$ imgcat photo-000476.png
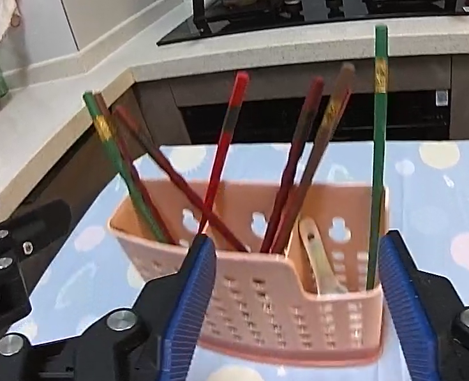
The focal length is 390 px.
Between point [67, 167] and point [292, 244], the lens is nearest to point [292, 244].
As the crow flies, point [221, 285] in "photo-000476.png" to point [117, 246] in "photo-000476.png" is 26.1 cm.
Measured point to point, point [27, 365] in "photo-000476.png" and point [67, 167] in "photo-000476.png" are 68.0 cm apart.
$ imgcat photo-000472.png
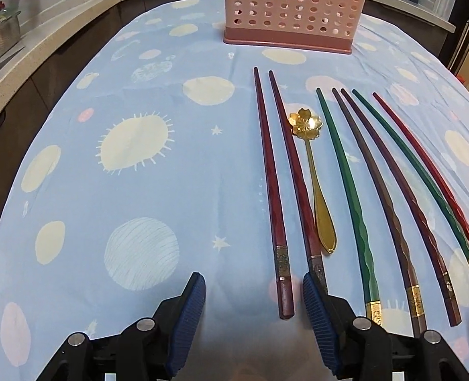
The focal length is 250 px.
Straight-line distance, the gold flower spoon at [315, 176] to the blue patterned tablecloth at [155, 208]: 11.0 cm.
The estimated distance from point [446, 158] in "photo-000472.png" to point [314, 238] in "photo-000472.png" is 18.1 cm.
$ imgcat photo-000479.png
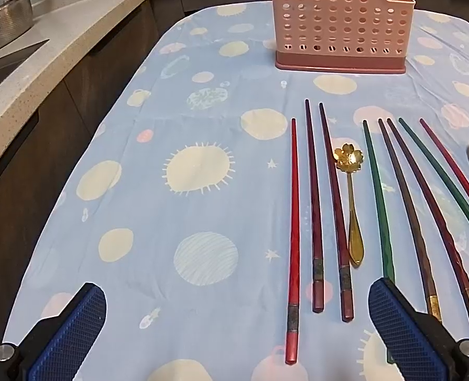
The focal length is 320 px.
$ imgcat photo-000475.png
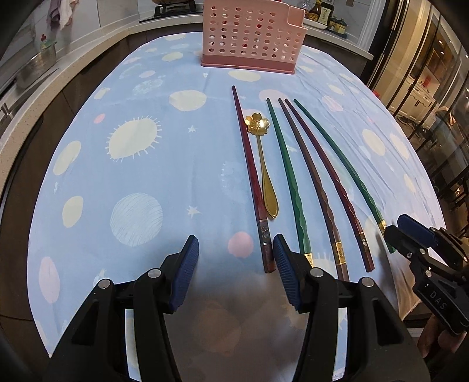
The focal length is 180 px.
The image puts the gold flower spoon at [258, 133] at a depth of 18.7 cm.
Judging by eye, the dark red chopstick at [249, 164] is 16.5 cm from the camera.
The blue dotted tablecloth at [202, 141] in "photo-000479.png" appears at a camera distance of 32.7 cm.
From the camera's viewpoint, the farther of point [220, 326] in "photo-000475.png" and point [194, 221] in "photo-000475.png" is point [194, 221] in "photo-000475.png".
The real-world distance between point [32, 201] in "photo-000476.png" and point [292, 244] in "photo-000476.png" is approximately 51.8 cm.
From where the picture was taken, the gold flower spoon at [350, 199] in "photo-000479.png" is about 25.7 cm away.
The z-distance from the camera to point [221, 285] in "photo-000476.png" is 25.4 cm.
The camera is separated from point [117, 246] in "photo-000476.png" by 47.6 cm.
